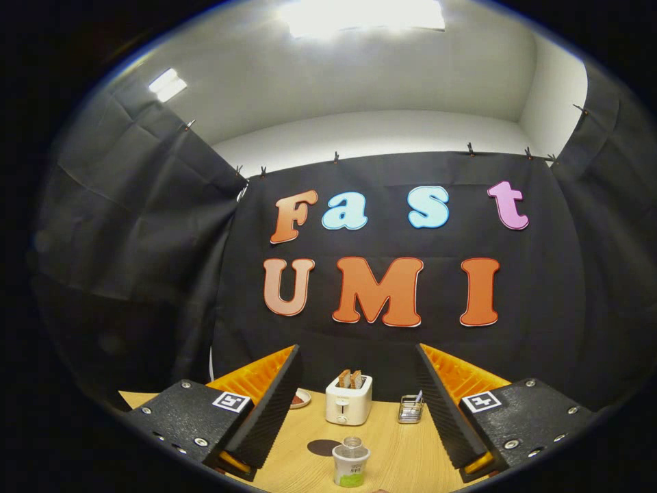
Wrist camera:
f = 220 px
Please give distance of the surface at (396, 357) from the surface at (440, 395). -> ~68.4cm
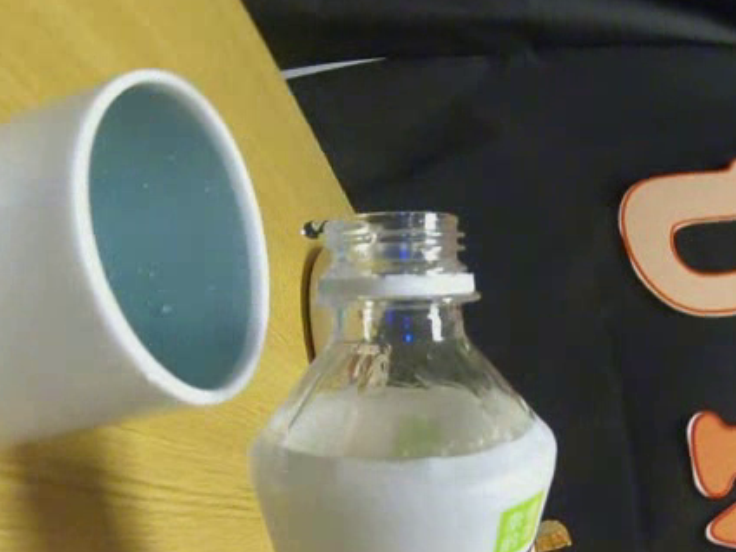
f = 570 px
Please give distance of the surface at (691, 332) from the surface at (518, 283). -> ~21.3cm
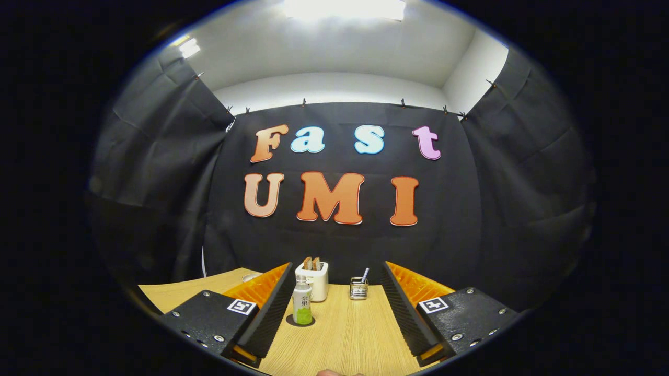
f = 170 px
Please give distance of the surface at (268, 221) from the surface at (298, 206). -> ~18.9cm
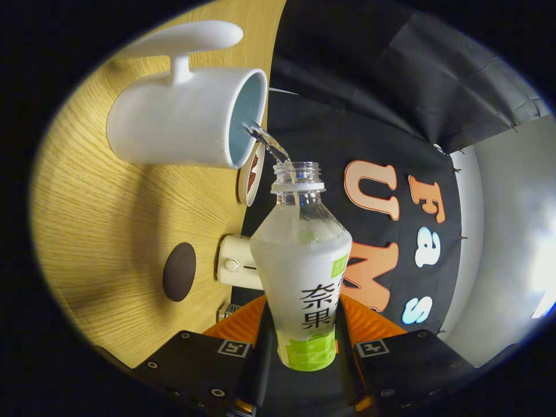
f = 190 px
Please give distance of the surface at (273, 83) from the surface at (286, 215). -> ~87.6cm
